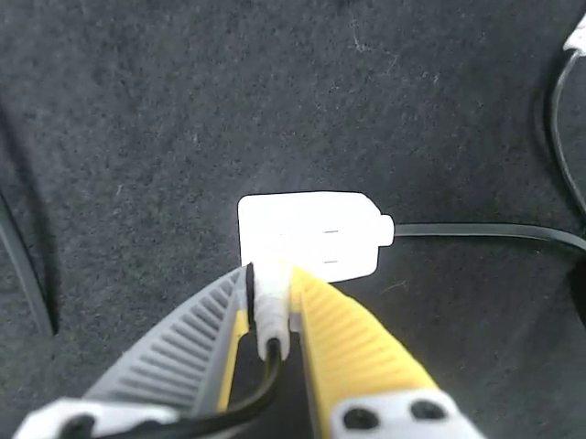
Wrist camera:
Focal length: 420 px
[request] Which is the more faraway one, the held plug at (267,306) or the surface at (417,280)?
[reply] the surface at (417,280)
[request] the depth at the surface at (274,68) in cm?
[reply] 14.7 centimetres
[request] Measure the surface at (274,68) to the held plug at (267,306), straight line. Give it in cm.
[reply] 8.3 centimetres
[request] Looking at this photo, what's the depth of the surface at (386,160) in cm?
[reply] 16.5 centimetres
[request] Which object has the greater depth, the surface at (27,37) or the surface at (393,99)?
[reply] the surface at (393,99)
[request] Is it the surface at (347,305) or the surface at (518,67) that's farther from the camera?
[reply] the surface at (518,67)
